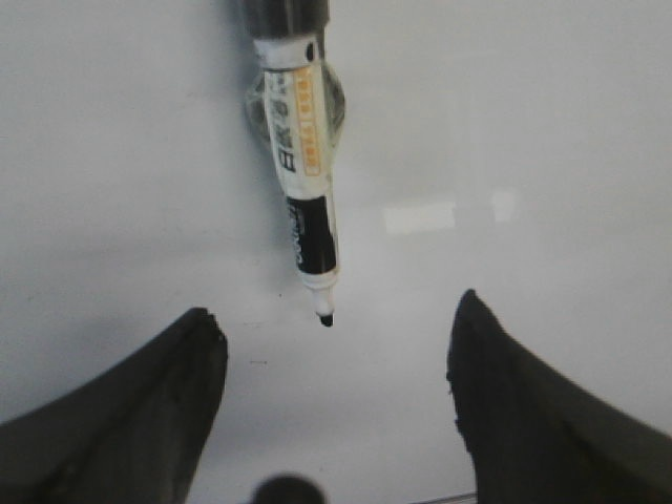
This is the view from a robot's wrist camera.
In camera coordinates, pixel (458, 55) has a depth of 0.163m.
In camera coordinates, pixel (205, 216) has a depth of 0.184m.
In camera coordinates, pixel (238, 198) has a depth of 0.182m.
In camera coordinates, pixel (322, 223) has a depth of 0.159m.
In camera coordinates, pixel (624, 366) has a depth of 0.278m.
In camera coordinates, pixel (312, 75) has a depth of 0.134m.
